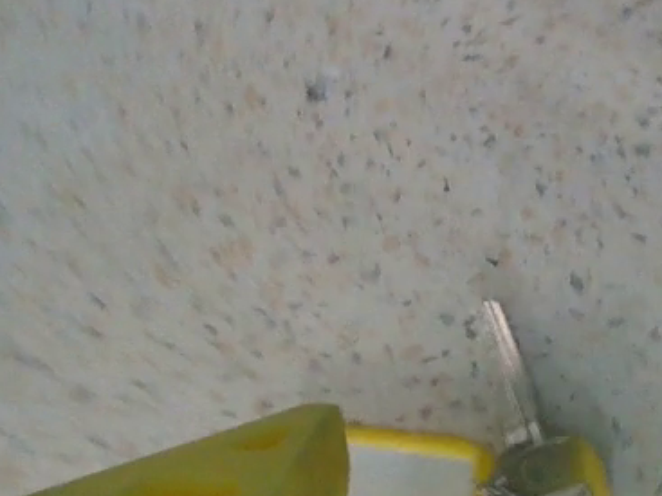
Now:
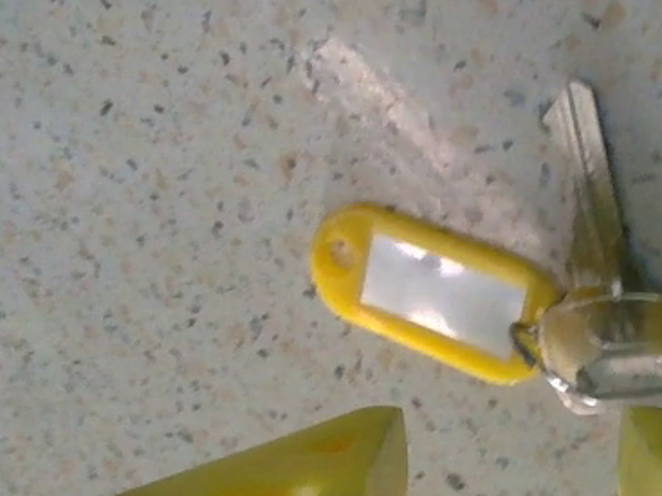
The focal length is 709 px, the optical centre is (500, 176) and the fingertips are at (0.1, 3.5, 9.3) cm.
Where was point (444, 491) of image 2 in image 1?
out of view
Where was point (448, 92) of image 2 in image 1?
[398, 324]
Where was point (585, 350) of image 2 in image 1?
[527, 490]
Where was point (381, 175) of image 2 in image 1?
[348, 397]
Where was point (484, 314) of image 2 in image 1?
[440, 494]
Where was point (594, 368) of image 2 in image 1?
out of view
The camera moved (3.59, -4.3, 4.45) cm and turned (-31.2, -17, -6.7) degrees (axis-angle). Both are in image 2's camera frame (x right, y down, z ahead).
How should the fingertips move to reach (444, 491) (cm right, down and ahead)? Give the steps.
In image 1: out of view, so can't triangulate
Depth by eye ≈ 13.7 cm
Right of the camera = (x − centre x) × depth / focal length = (444 − 500) × 13.7 / 709 = -1.1 cm
Down from the camera = (y − centre y) × depth / focal length = (491 − 176) × 13.7 / 709 = 6.1 cm
Offset = (right, down, depth) − fingertips = (-1.1, 6.1, 13.7) − (0.1, 3.5, 9.3) = (-1.2, 2.6, 4.4) cm
If I closed now, would that point be between the fingertips? no
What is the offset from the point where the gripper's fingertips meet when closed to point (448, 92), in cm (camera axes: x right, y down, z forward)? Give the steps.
In image 1: (398, 324)
Lens distortion: small
With the camera's turn undone = (398, 324) rotated by (31.2, 17, 6.7) degrees = (622, -77)
Parallax in x = 622 − 448 = 174 px
Pixels from centre = 622 − 500 = 122 px
Depth = (focal length × move right − pixels from centre × move ahead) / parallax = (709 × 3.59 − 122 × 4.45) / 174 = (2545.31 − 542.9) / 174 = 2002.41 / 174 = 11.5 cm
Right of the camera = (x − centre x) × depth / focal length = (448 − 500) × 11.5 / 709 = -0.8 cm
Down from the camera = (y − centre y) × depth / focal length = (92 − 176) × 11.5 / 709 = -1.4 cm
Offset = (right, down, depth) − fingertips = (-0.8, -1.4, 11.5) − (0.1, 3.5, 9.3) = (-0.9, -4.9, 2.2) cm
If I closed now, would that point be between the fingertips? no
